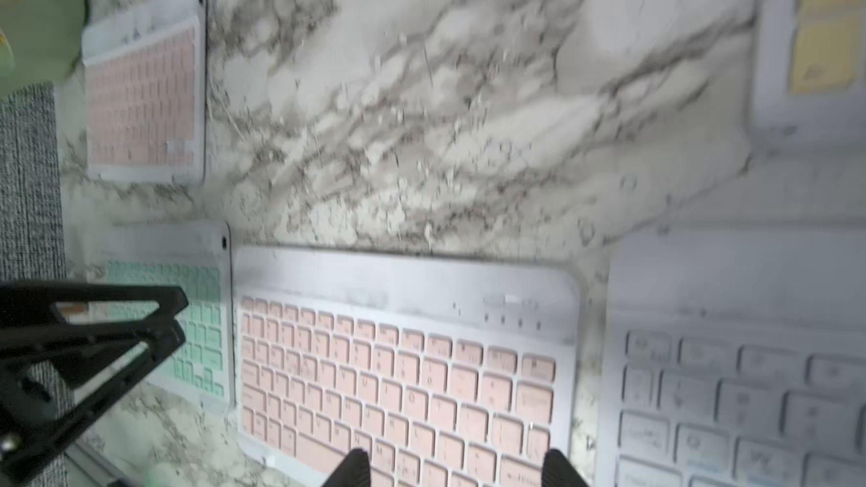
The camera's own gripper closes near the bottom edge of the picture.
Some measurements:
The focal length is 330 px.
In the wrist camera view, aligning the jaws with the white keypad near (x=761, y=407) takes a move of 0.103 m to the right and 0.004 m up.
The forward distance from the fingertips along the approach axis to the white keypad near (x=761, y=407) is 0.020 m.
